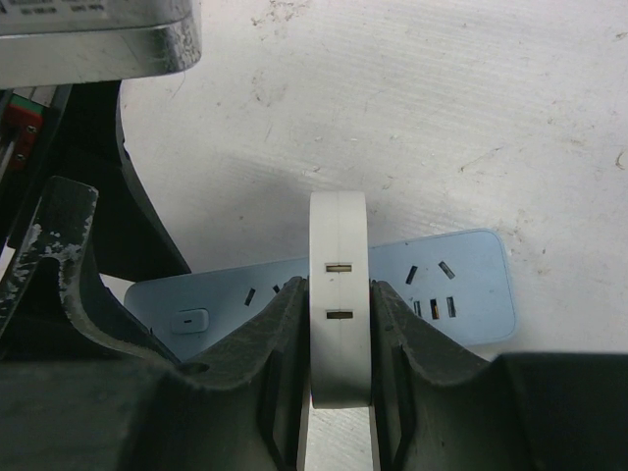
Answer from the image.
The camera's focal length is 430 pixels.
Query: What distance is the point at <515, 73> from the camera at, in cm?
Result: I'd say 19.2 centimetres.
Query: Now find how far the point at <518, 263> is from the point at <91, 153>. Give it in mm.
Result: Approximately 174 millimetres.
